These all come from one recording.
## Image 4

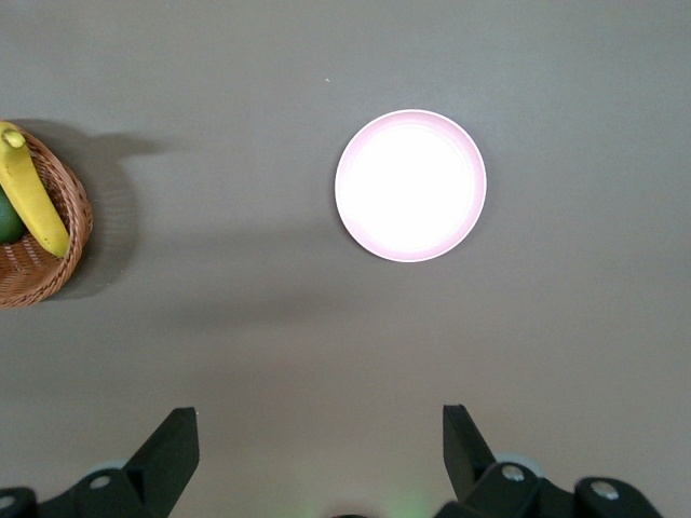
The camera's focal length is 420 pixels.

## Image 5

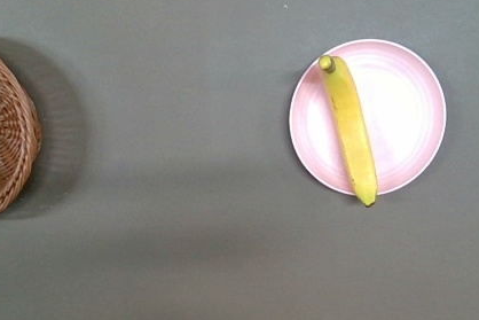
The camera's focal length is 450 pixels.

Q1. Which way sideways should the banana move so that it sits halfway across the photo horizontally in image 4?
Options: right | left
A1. right

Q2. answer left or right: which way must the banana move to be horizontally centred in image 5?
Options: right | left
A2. left

